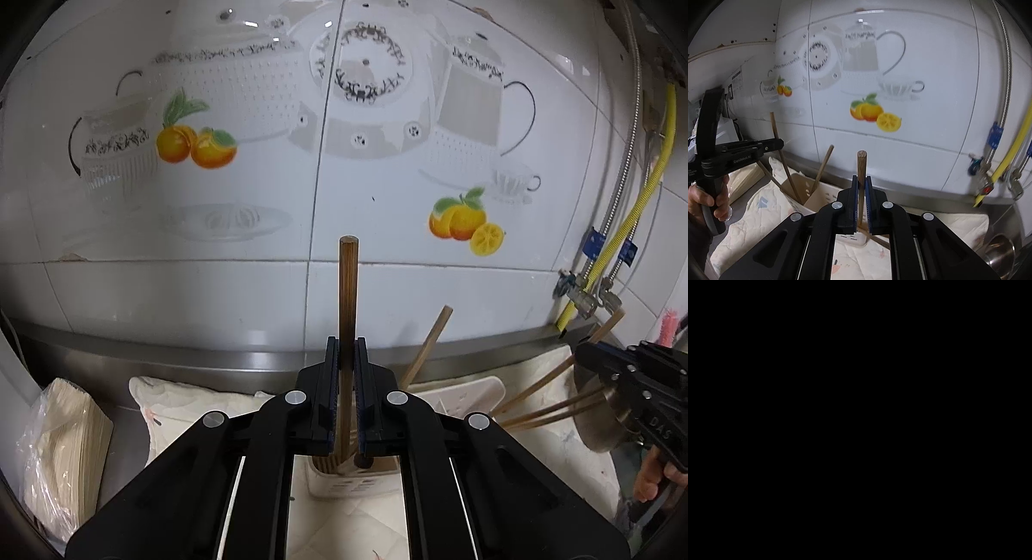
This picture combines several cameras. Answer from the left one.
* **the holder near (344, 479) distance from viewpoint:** 0.150m.
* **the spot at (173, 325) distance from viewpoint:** 0.228m.
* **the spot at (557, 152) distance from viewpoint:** 0.197m.
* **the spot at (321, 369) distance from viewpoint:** 0.099m.
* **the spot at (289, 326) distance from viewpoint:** 0.256m.
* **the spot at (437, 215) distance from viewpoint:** 0.218m.
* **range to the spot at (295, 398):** 0.079m.
